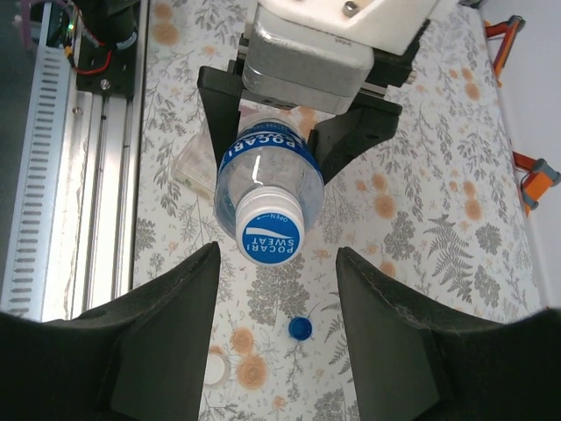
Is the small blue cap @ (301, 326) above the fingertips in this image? No.
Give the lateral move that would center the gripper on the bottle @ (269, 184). Approximately 0.005 metres to the left.
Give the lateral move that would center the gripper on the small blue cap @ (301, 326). Approximately 0.027 metres to the right.
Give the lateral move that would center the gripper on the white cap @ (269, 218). Approximately 0.004 metres to the left.
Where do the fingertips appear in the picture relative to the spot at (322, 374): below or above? In the picture, the fingertips are above the spot at (322, 374).
